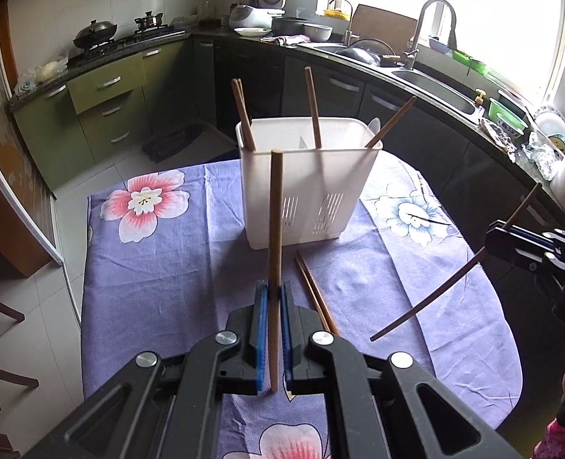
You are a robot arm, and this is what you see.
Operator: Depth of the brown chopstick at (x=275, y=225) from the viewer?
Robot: 118 millimetres.
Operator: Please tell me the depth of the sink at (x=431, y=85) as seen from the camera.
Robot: The camera is 878 millimetres from the sink at (x=431, y=85).
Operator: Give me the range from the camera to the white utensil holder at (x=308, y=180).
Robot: It's about 248 millimetres away.
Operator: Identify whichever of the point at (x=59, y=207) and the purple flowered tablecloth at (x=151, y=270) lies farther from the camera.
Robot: The farther one is the point at (x=59, y=207).
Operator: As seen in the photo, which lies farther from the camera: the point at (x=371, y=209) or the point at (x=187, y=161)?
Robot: It's the point at (x=187, y=161).
